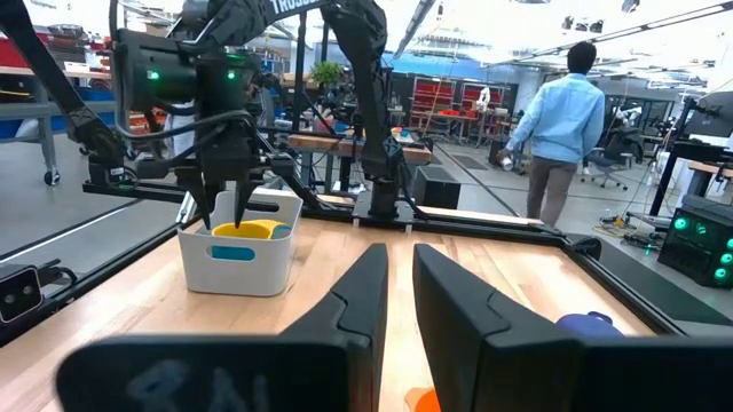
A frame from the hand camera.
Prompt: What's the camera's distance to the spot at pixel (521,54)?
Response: around 4.70 metres

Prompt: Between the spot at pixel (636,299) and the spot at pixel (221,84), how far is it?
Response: around 0.61 metres

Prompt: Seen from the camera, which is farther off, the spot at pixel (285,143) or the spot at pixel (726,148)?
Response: the spot at pixel (726,148)

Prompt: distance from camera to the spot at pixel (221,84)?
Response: around 0.39 metres

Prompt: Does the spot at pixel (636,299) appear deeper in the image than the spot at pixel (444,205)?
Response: no

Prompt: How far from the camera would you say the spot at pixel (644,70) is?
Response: around 4.55 metres

